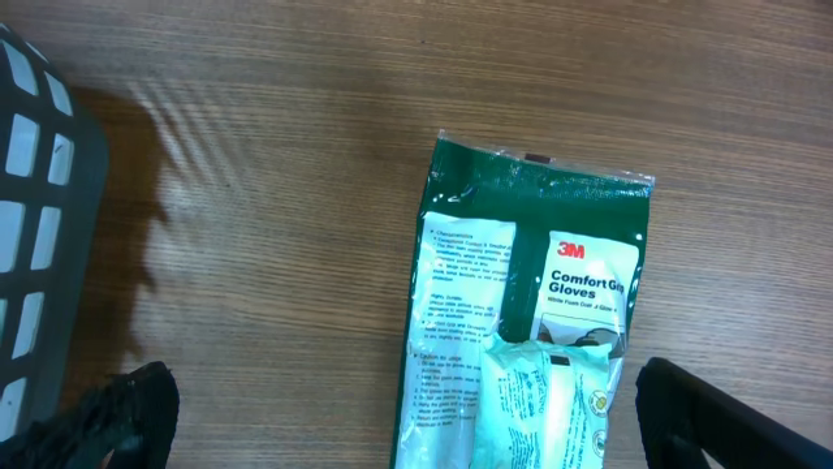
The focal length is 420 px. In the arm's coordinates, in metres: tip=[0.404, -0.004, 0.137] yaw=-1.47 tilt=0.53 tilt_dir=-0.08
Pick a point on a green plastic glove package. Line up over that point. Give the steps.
Green plastic glove package: pixel (534, 222)
Spot straight below the gripper: (389, 311)
Offset right in the picture ≈ 0.079 m
Offset up in the picture ≈ 0.051 m
Picture right, in the arm's axes = (cos(yaw), sin(yaw)) = (cos(-1.47), sin(-1.47)) = (0.101, -0.995)
Picture up, in the arm's axes = (-sin(yaw), cos(yaw)) = (0.995, 0.101)
Move = offset right × picture right + offset up × picture up = 0.079 × (0.101, -0.995) + 0.051 × (0.995, 0.101) = (0.059, -0.073) m
Goal = tip + move = (0.404, -0.004) + (0.059, -0.073) = (0.463, -0.077) m
Length of the move = √(0.059² + (-0.073)²) = 0.094 m
Lined up already (within 0.02 m)? 0.094 ≥ 0.02, so no
